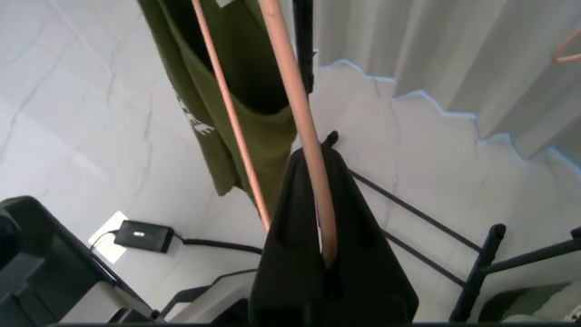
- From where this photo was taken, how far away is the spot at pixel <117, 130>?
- 4.5 feet.
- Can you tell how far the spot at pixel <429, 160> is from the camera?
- 4.0 feet.
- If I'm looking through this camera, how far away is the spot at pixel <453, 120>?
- 4.3 feet.
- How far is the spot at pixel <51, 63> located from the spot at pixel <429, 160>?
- 6.8 feet.
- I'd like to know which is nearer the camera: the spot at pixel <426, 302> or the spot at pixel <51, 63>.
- The spot at pixel <426, 302>.
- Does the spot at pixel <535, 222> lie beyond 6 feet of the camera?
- No.
